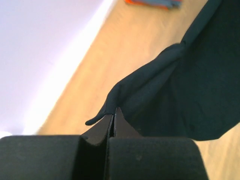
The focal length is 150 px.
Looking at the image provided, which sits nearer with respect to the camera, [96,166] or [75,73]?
[96,166]

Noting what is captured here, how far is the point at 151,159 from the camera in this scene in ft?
0.101

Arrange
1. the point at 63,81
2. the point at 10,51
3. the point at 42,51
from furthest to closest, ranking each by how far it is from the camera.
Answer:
the point at 63,81
the point at 42,51
the point at 10,51

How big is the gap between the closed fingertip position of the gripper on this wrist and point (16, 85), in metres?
0.422

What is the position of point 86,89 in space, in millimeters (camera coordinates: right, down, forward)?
(-133, -12, 571)

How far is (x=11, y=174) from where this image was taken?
0.029 metres

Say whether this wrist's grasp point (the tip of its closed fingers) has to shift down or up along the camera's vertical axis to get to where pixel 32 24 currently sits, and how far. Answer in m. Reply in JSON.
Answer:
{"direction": "up", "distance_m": 0.209}

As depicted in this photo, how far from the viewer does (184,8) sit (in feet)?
1.981

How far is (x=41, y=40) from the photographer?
453 millimetres

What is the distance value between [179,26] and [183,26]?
16 mm

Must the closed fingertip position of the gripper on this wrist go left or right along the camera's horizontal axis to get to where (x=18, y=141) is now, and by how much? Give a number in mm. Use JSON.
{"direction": "left", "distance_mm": 18}

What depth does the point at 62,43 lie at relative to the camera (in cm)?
52.5

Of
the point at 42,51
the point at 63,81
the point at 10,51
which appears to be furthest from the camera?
the point at 63,81

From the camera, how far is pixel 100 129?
8.8cm

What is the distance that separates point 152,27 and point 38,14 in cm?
41.4

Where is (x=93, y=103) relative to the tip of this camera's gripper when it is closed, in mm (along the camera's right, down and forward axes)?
(-95, 27, 395)

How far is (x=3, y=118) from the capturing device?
17.19 inches

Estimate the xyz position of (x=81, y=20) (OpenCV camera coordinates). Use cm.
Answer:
(-15.1, -27.3, 55.7)

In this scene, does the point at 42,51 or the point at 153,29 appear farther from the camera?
the point at 153,29

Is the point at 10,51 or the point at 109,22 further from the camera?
the point at 109,22

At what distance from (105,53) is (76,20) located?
0.159 metres

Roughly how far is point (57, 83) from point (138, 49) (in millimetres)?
347

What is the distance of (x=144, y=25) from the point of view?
615mm

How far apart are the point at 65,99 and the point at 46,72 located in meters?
0.124

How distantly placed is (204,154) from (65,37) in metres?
0.592

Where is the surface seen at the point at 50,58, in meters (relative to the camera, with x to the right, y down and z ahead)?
(-0.245, -0.117, 0.505)

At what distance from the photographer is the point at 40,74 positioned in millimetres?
491
